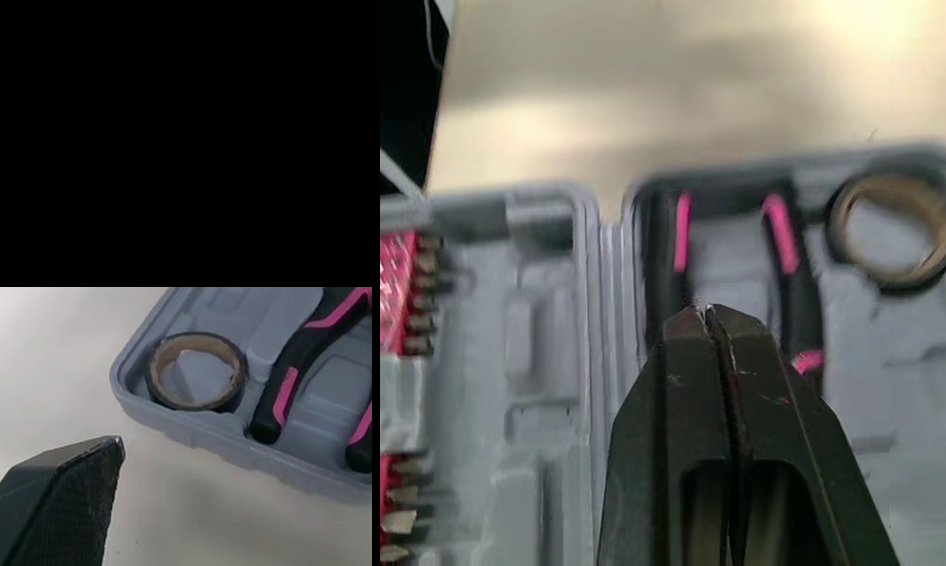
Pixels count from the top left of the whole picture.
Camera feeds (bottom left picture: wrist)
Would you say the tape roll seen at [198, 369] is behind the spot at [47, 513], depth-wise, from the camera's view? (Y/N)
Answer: Y
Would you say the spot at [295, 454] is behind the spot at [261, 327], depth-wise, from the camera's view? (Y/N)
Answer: N
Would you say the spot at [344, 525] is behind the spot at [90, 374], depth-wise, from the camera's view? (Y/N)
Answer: N
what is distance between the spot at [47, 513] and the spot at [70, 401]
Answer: about 15.6 centimetres
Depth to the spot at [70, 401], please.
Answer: about 22.4 centimetres
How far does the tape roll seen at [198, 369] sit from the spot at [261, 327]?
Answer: about 3.6 centimetres
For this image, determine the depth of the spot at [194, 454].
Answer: about 20.8 centimetres
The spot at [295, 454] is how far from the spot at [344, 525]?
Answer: about 3.3 centimetres
